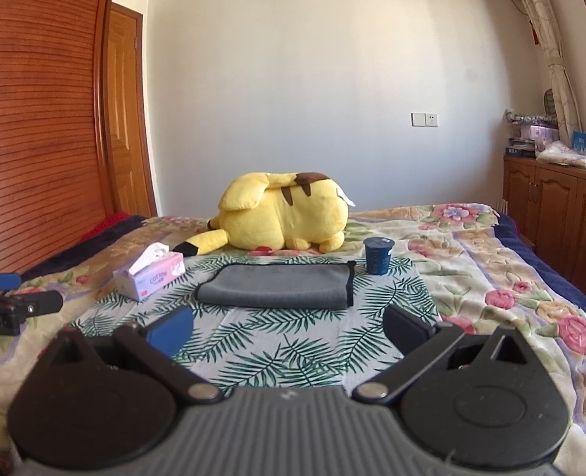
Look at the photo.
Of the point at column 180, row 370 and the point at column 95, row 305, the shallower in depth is the point at column 180, row 370.
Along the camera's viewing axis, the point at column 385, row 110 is 1557 mm out.
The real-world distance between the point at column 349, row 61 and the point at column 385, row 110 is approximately 375 mm.
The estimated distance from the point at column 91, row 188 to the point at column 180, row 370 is 1117 mm.
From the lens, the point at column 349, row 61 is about 1494 mm away.
